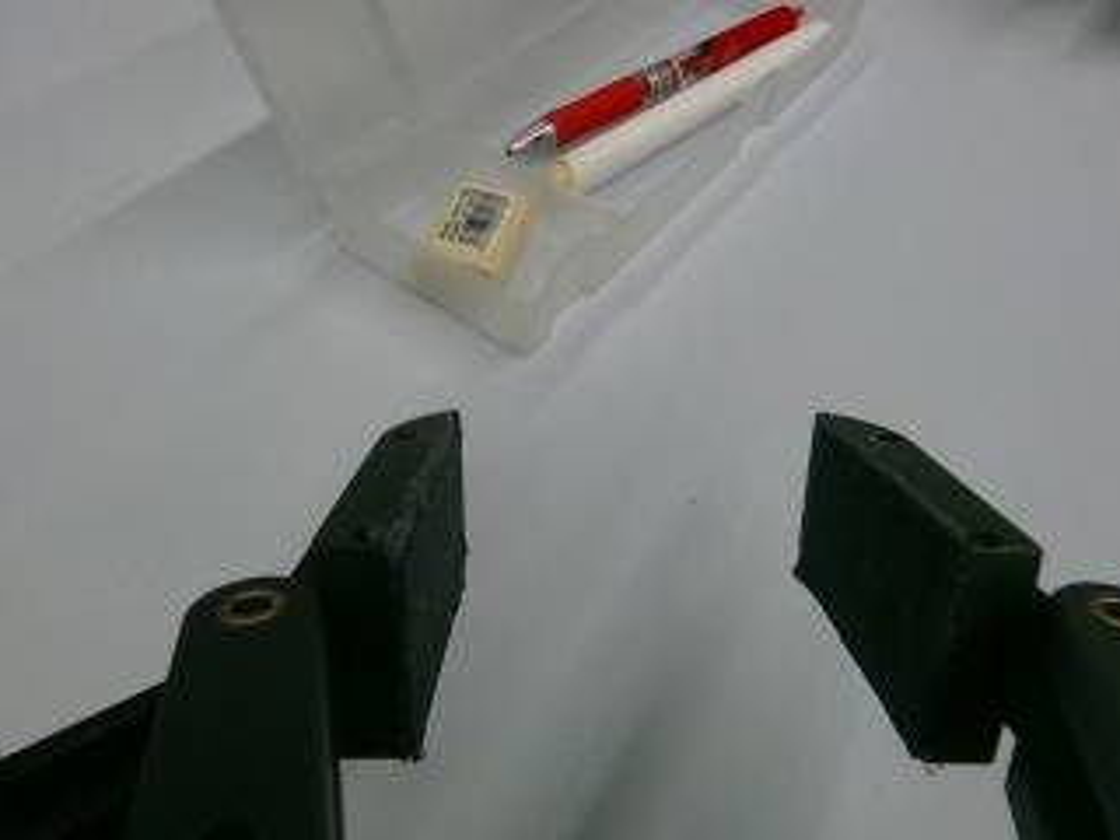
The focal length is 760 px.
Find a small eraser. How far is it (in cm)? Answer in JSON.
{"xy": [481, 225], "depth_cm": 20.3}
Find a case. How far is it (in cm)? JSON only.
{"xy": [404, 82], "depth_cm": 21.8}
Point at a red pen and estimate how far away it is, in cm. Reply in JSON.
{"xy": [670, 75], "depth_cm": 25.9}
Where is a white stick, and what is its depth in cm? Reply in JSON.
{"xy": [624, 148], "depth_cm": 23.3}
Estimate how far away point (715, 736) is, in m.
0.14
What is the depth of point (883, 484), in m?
0.08
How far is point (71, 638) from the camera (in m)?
0.15
